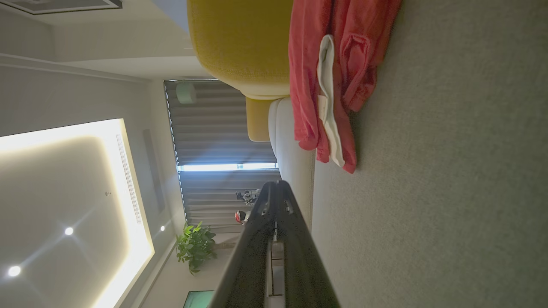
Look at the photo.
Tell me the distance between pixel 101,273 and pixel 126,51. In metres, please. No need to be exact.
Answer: Approx. 2.39 metres.
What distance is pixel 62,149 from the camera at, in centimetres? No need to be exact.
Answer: Approx. 192 centimetres.
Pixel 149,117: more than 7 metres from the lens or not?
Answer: Nope.
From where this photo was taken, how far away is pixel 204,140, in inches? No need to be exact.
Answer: Approx. 152 inches.
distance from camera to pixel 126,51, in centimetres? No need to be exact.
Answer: Approx. 166 centimetres.
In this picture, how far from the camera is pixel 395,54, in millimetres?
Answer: Approx. 171 millimetres.
